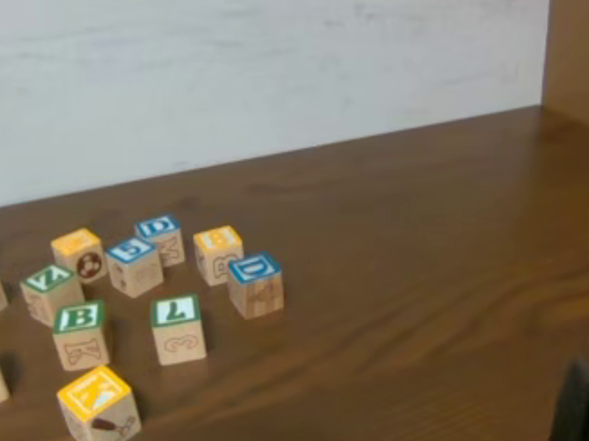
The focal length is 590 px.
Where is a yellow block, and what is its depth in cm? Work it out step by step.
Location: (100, 387)
Edge pixels: (69, 408), (116, 378)
Apparent size = √((116 − 69)² + (408 − 378)²) = 56 px
True size ≈ 2.8 cm
Distance = focal length × true size ÷ apparent size = 590 × 2.8 ÷ 56 = 29.5 cm
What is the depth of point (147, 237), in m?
0.453
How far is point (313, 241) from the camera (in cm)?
48.5
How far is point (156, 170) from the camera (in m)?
0.625
